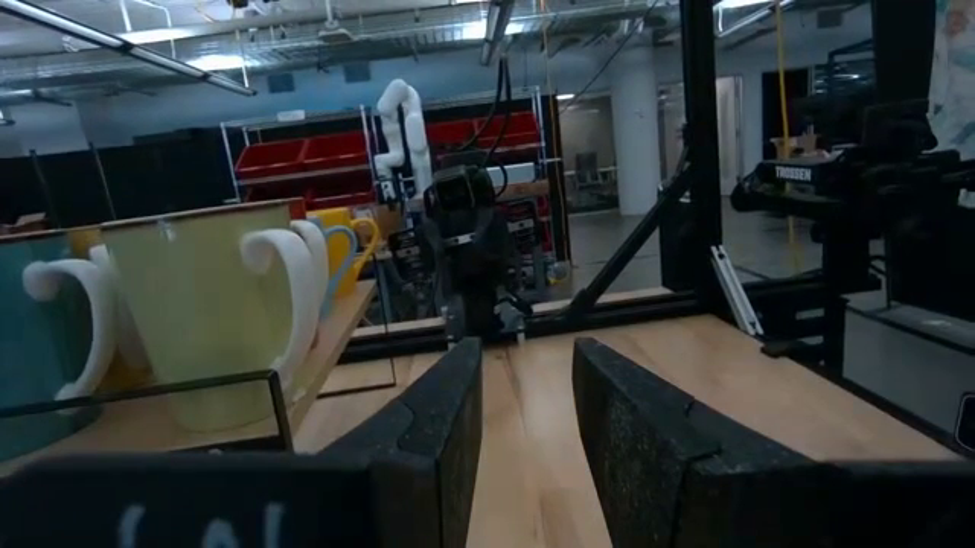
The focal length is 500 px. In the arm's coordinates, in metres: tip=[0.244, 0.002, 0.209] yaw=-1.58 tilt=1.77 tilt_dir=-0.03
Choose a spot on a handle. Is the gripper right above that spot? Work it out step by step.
Handle: at (46, 274)
Where the gripper would land: below the picture
Error right in the picture ~ -0.259 m
Error up in the picture ~ 0.166 m
Picture right, in the arm's axes = (cos(yaw), sin(yaw)) = (cos(-1.58), sin(-1.58)) = (-0.009, -1.000)
Picture up, in the arm's axes = (-sin(yaw), cos(yaw)) = (1.000, -0.009)
Move = error right * picture right + error up * picture up = -0.259 * (-0.009, -1.000) + 0.166 * (1.000, -0.009) = (0.168, 0.258) m
Goal = tip + move = (0.244, 0.002) + (0.168, 0.258) = (0.412, 0.260) m
Distance to move = sqrt(0.168**2 + 0.258**2) = 0.308 m
Lined up (within 0.02 m)? 0.308 >= 0.02, so no
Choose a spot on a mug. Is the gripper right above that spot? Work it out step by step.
Mug: at (55, 318)
Where the gripper would land: below the picture
Error right in the picture ~ -0.266 m
Error up in the picture ~ 0.171 m
Picture right, in the arm's axes = (cos(yaw), sin(yaw)) = (cos(-1.58), sin(-1.58)) = (-0.009, -1.000)
Picture up, in the arm's axes = (-sin(yaw), cos(yaw)) = (1.000, -0.009)
Move = error right * picture right + error up * picture up = -0.266 * (-0.009, -1.000) + 0.171 * (1.000, -0.009) = (0.173, 0.264) m
Goal = tip + move = (0.244, 0.002) + (0.173, 0.264) = (0.417, 0.266) m
Distance to move = sqrt(0.173**2 + 0.264**2) = 0.316 m
Lined up (within 0.02 m)? 0.316 >= 0.02, so no
